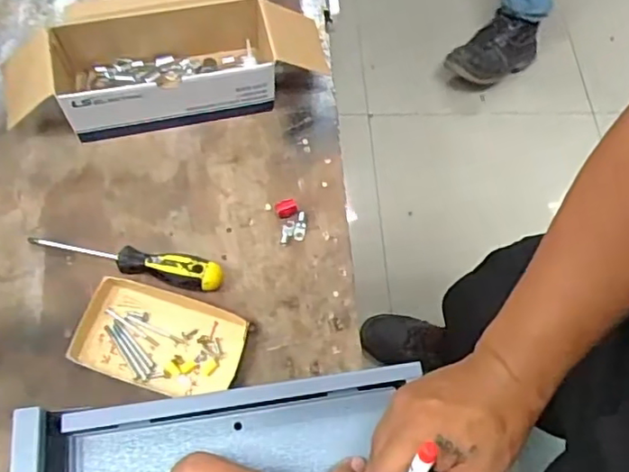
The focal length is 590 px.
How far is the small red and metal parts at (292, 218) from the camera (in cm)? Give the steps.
Opposite edges: (288, 198), (295, 241)
True size parallel to the image plane ≈ 4.5 cm
Apparent size = √((295 - 288)² + (241 - 198)²) = 44 px
Distance from the camera = focal length × true size / apparent size = 590 × 4.5 / 44 = 60.3 cm
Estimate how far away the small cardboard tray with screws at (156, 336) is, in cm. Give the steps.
Opposite edges: (81, 317), (238, 368)
True size parallel to the image plane ≈ 15.6 cm
Apparent size = √((238 - 81)² + (368 - 317)²) = 165 px
Distance from the camera = focal length × true size / apparent size = 590 × 15.6 / 165 = 55.8 cm
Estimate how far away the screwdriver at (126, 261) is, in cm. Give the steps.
Opposite edges: (28, 237), (222, 285)
True size parallel to the image plane ≈ 19.7 cm
Apparent size = √((222 - 28)² + (285 - 237)²) = 200 px
Distance from the camera = focal length × true size / apparent size = 590 × 19.7 / 200 = 58.1 cm
